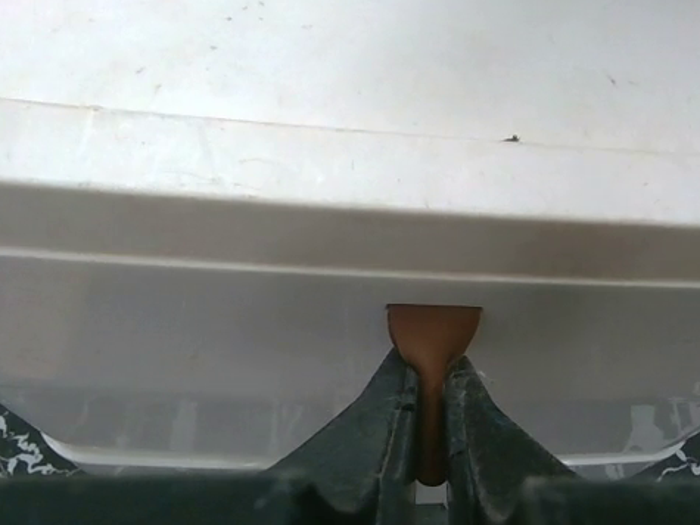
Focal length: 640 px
Is the camera closer to the spot at [298, 242] than to the spot at [413, 56]? Write 1 for yes and 0 for no. 1
Camera-to-spot at [112, 52] range? About 13.4 cm.
between the spot at [385, 96] and the spot at [295, 393] which is further from camera The spot at [295, 393].
Say the depth of the spot at [143, 5]. About 13.9 cm.
Where along the depth axis is the spot at [606, 67], counting from the camera? About 13.8 cm.
Any idea how far the spot at [143, 5] is from the spot at [606, 67]? About 9.9 cm.
